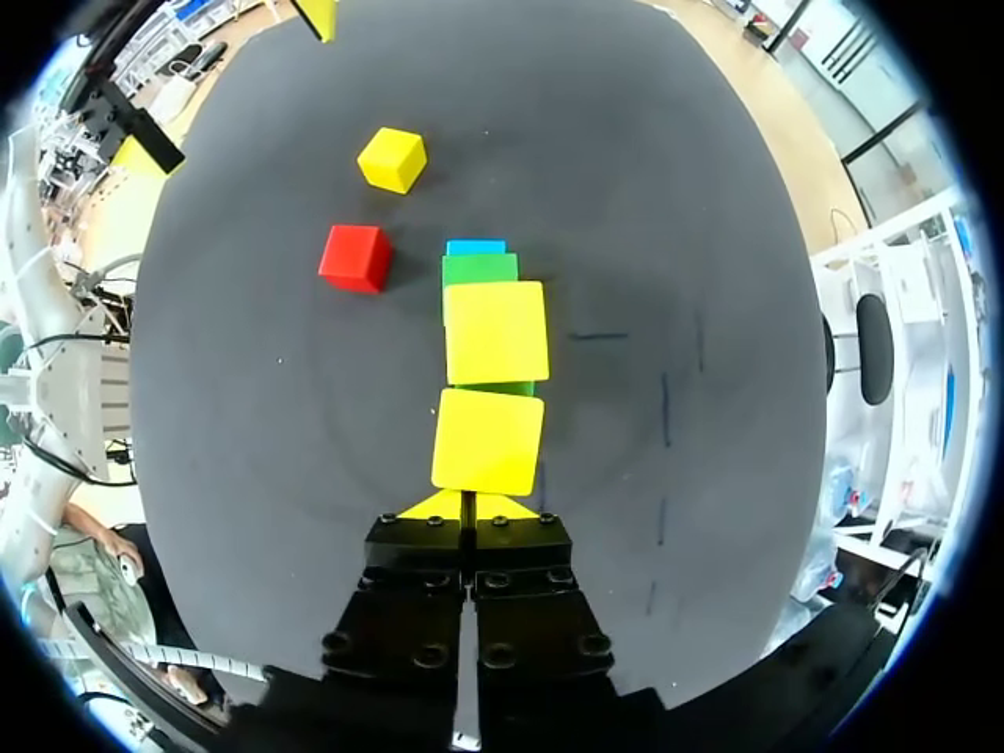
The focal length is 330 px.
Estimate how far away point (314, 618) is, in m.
0.17
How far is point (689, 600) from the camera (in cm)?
17.0
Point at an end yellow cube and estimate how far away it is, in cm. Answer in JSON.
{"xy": [487, 443], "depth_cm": 9.3}
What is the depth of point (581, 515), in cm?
17.7
